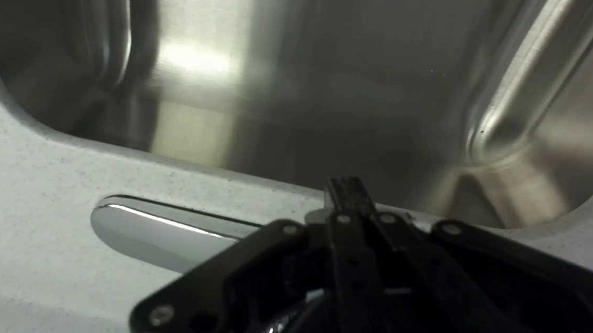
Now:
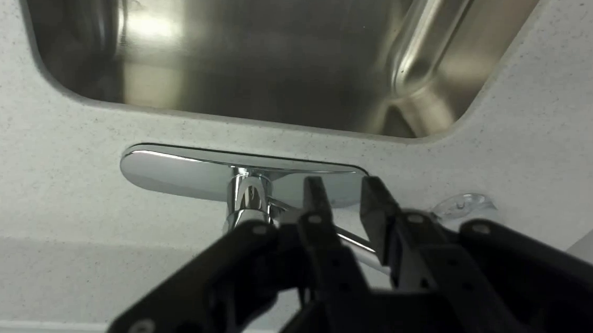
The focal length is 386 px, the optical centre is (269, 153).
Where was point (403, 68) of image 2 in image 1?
[483, 128]
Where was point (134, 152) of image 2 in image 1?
[108, 206]
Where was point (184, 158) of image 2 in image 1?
[170, 221]
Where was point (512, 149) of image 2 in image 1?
out of view
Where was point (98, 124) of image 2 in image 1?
[65, 166]
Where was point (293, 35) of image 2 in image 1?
[338, 76]
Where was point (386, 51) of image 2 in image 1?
[461, 103]
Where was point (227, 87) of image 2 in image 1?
[249, 133]
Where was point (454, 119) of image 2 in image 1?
[568, 206]
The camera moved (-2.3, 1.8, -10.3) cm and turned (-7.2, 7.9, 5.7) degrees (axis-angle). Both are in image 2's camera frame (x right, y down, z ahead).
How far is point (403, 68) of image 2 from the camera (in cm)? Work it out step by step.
In image 1: (483, 128)
Lens distortion: small
Without the rotation = (483, 128) rotated by (7.2, -7.9, -5.7) degrees = (416, 64)
Disparity in x = 416 − 403 = 13 px
Pixels from centre = 416 − 269 = 147 px
Depth = (focal length × move right − pixels from centre × move ahead) / disparity = (386 × (-2.3) − 147 × (-10.3)) / 13 = (-887.8 − (-1514.1)) / 13 = 626.3 / 13 = 48.2 cm
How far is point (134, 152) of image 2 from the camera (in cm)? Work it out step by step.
In image 1: (108, 206)
Lens distortion: small
Without the rotation = (108, 206) rotated by (7.2, -7.9, -5.7) degrees = (48, 178)
Disparity in x = 48 − 134 = -86 px
Pixels from centre = 48 − 269 = -221 px
Depth = (focal length × move right − pixels from centre × move ahead) / disparity = (386 × (-2.3) − (-221) × (-10.3)) / (-86) = (-887.8 − 2276.3) / (-86) = -3164.1 / (-86) = 36.8 cm
